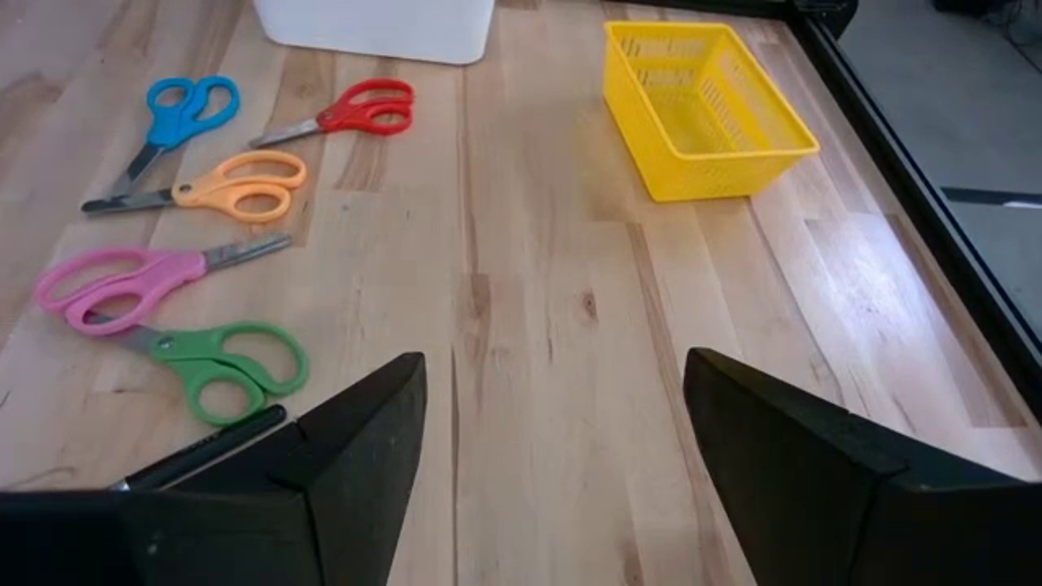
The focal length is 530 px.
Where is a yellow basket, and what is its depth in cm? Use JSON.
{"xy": [710, 124], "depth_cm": 44.1}
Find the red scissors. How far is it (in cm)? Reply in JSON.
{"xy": [352, 114], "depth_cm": 38.2}
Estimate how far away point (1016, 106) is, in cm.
225.2
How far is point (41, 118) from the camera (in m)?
0.345
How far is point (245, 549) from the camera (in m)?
0.047
